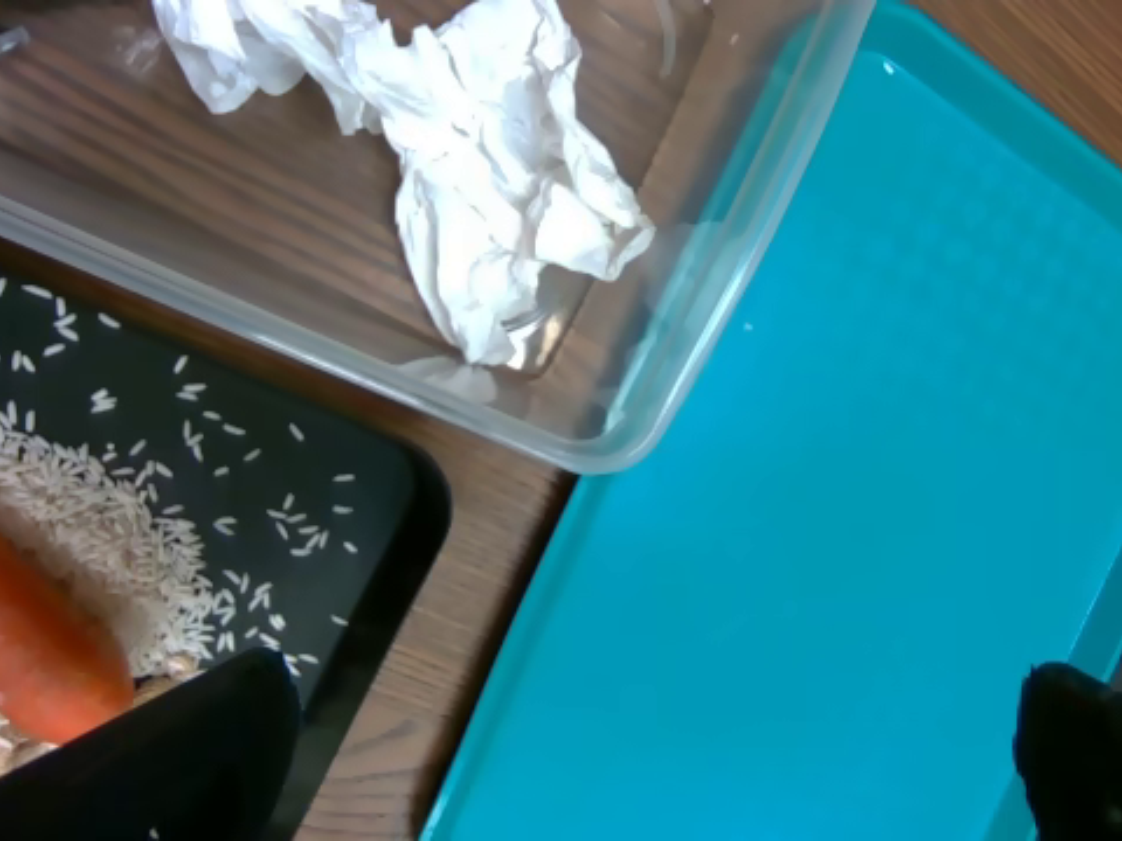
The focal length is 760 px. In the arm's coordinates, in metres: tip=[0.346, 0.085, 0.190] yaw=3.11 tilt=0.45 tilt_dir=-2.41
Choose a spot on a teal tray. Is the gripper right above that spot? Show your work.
Teal tray: at (887, 529)
Spot straight below the gripper: (480, 435)
Offset right in the image ≈ 0.179 m
Offset up in the image ≈ -0.051 m
Image right, in the arm's axes = (cos(yaw), sin(yaw)) = (cos(3.11), sin(3.11)) = (-1.000, 0.032)
Image up, in the arm's axes = (-sin(yaw), cos(yaw)) = (-0.032, -1.000)
Move = offset right * image right + offset up * image up = 0.179 * (-1.000, 0.032) + (-0.051) * (-0.032, -1.000) = (-0.177, 0.057) m
New position = tip + move = (0.346, 0.085) + (-0.177, 0.057) = (0.169, 0.142) m
Distance to move = sqrt((-0.177)^2 + 0.057^2) = 0.186 m
Lined up (within 0.02 m)? 0.186 >= 0.02, so no
